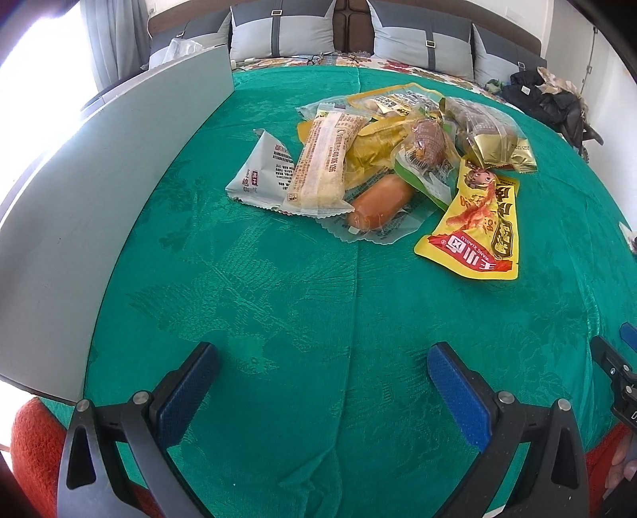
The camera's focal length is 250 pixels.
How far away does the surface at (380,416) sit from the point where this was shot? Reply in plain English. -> It's about 9.5 cm away.
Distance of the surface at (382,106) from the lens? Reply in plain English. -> It's 22.7 cm away.
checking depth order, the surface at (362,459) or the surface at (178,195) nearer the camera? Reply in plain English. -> Pretty sure it's the surface at (362,459).
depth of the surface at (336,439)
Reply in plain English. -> The camera is 9.0 cm from the surface at (336,439).
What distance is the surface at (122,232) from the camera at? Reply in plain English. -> Around 14.5 cm.
